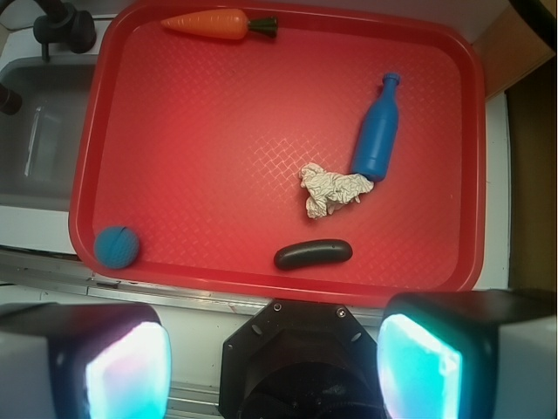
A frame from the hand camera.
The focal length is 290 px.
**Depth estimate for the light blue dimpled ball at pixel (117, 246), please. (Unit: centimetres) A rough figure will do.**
26 cm

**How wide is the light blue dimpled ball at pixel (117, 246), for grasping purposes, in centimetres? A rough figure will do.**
4 cm

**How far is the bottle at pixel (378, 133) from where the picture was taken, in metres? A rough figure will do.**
0.27 m

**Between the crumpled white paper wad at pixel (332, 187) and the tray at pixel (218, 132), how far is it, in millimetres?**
131 mm

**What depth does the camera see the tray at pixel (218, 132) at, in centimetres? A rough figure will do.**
30 cm

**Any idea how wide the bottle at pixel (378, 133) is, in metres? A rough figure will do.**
0.03 m

